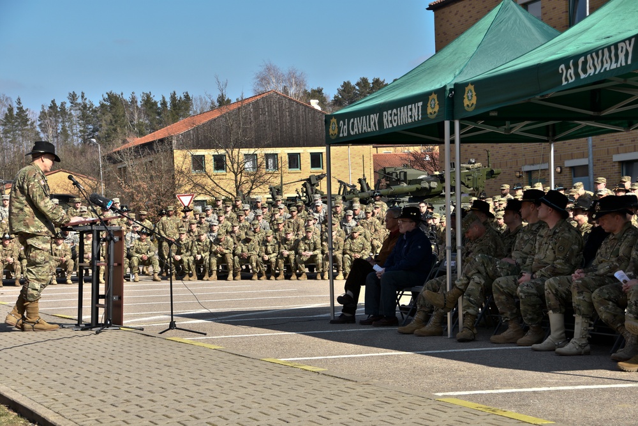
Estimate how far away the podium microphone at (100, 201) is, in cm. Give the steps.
Edges: (89, 195), (111, 206)
Actual size across the line of sight ≈ 29.2 cm
Size in the image = sqrt((111 - 89)^2 + (206 - 195)^2) = 25 px
Focal length ≈ 870 px
Depth = focal length * actual size / size in the image = 870 * 29.2 / 25 = 1016.2 cm
